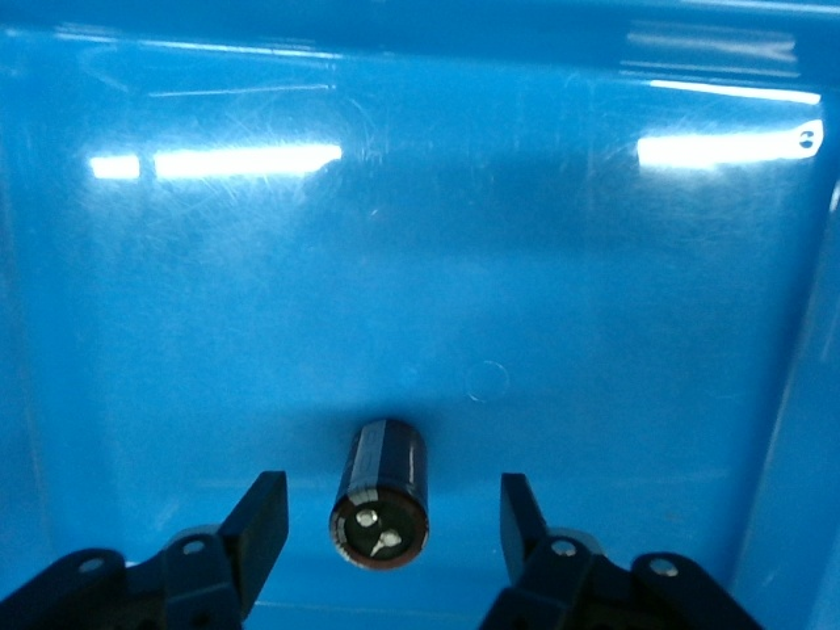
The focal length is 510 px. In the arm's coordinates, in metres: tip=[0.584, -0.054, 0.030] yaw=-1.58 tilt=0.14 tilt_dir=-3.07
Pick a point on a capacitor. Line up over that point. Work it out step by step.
Capacitor: at (382, 492)
Spot straight below the gripper: (392, 512)
Offset right in the picture: about -0.002 m
Offset up in the picture: about 0.012 m
Picture right, in the arm's axes = (cos(yaw), sin(yaw)) = (cos(-1.58), sin(-1.58)) = (-0.009, -1.000)
Picture up, in the arm's axes = (-sin(yaw), cos(yaw)) = (1.000, -0.009)
Move = offset right * picture right + offset up * picture up = -0.002 * (-0.009, -1.000) + 0.012 * (1.000, -0.009) = (0.012, 0.002) m
Target = tip + move = (0.584, -0.054) + (0.012, 0.002) = (0.596, -0.052) m
Length of the move = sqrt(0.012^2 + 0.002^2) = 0.012 m
Already lined up (within 0.02 m)? 0.012 < 0.02, so yes
